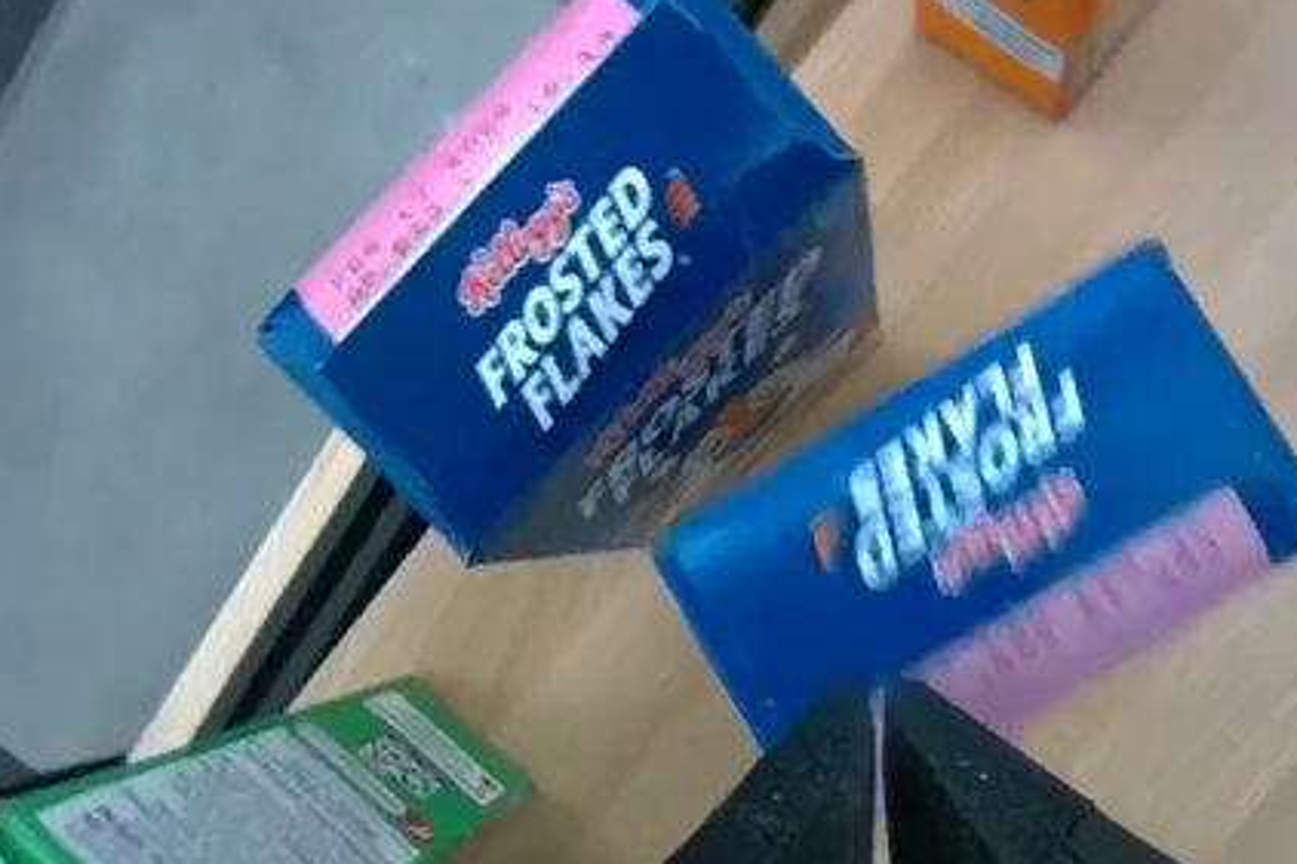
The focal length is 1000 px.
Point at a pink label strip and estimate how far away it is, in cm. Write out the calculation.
Location: (1101, 585)
Edge pixels: (1074, 580), (1120, 660)
Size in the image = sqrt((1120 - 1074)^2 + (660 - 580)^2) = 92 px
Real size ≈ 1.0 cm
Depth = focal length * real size / size in the image = 1000 * 1.0 / 92 = 10.9 cm
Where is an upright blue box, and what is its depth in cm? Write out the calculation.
Location: (579, 278)
Edge pixels: (393, 481), (797, 93)
Size in the image = sqrt((797 - 393)^2 + (481 - 93)^2) = 560 px
Real size ≈ 6.8 cm
Depth = focal length * real size / size in the image = 1000 * 6.8 / 560 = 12.1 cm
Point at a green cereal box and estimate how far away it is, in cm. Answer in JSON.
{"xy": [198, 831], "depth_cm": 15.3}
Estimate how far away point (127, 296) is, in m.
1.219
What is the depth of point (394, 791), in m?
0.201
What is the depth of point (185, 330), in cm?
121.0
